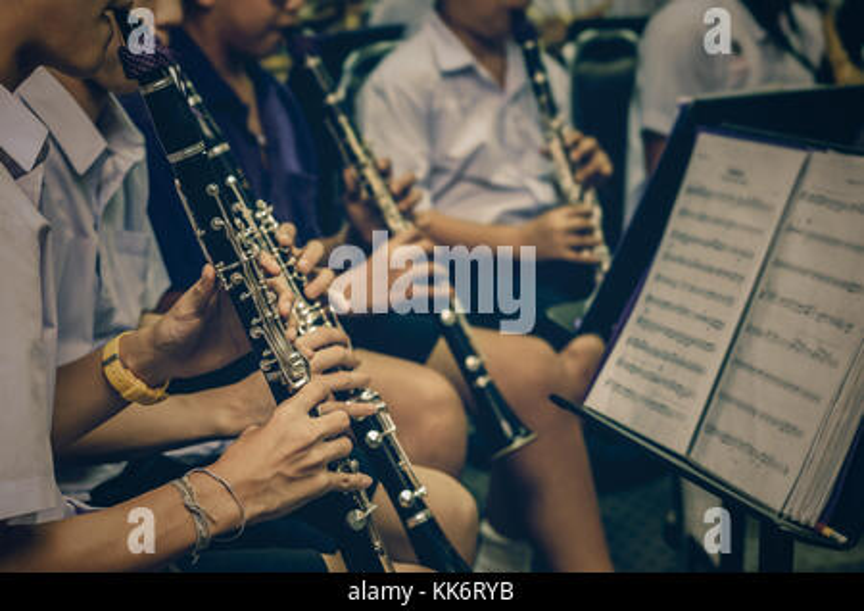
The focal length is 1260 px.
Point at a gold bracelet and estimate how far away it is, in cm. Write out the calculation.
Position in the image: (127, 377)
Edges: (102, 350), (152, 404)
Apparent size = √((152 - 102)² + (404 - 350)²) = 74 px
True size ≈ 6.2 cm
Distance from the camera = focal length · true size / apparent size = 1260 · 6.2 / 74 = 105.6 cm
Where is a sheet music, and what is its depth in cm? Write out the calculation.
Position in the image: (697, 287)
Edges: (636, 429), (759, 145)
Apparent size = √((759 - 636)² + (429 - 145)²) = 309 px
True size ≈ 27.3 cm
Distance from the camera = focal length · true size / apparent size = 1260 · 27.3 / 309 = 111.3 cm
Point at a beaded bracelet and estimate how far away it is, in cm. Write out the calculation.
Position in the image: (196, 515)
Edges: (183, 477), (196, 562)
Apparent size = √((196 - 183)² + (562 - 477)²) = 86 px
True size ≈ 6.5 cm
Distance from the camera = focal length · true size / apparent size = 1260 · 6.5 / 86 = 95.2 cm
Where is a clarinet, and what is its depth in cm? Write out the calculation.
Position in the image: (244, 273)
Edges: (125, 12), (375, 569)
Apparent size = √((375 - 125)² + (569 - 12)²) = 611 px
True size ≈ 50.7 cm
Distance from the camera = focal length · true size / apparent size = 1260 · 50.7 / 611 = 104.6 cm
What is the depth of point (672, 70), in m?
1.72
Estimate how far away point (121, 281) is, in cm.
118.3
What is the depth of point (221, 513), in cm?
96.9
